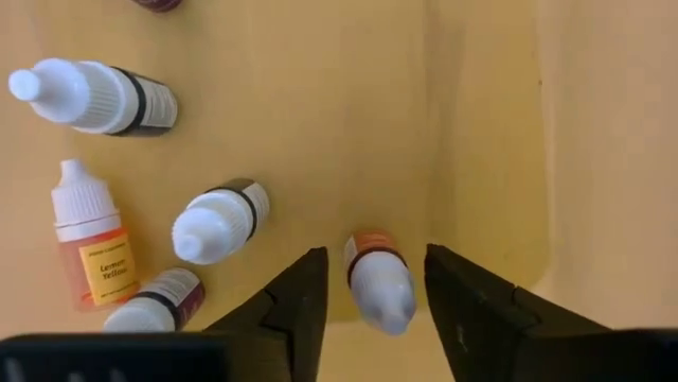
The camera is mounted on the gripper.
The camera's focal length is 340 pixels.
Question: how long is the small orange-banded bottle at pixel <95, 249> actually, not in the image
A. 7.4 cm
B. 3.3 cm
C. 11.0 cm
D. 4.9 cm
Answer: D. 4.9 cm

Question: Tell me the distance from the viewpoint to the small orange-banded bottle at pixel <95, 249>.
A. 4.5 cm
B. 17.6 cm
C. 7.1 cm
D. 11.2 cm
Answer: D. 11.2 cm

